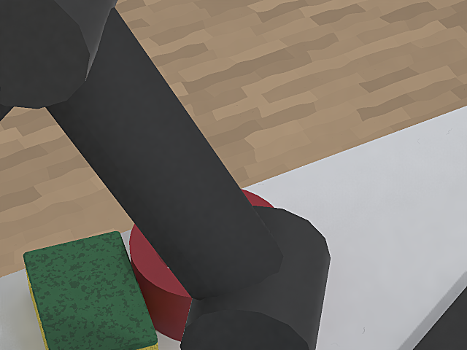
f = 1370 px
I'd like the distance from the camera to pixel <192, 201>. No need to be exact. 64 cm
I'm checking: pixel <38, 113> further than 300 cm from the camera? (Y/N) N
Please tell me whether pixel <107, 247> or pixel <44, 40> is farther from the camera. pixel <107, 247>
Of pixel <52, 95> and pixel <127, 8>, which lies nearer to the camera? pixel <52, 95>
I'm checking: pixel <142, 165> further than 100 cm from the camera? (Y/N) N
How far from pixel <142, 165> is pixel <38, 113>? No need to be exact. 169 cm
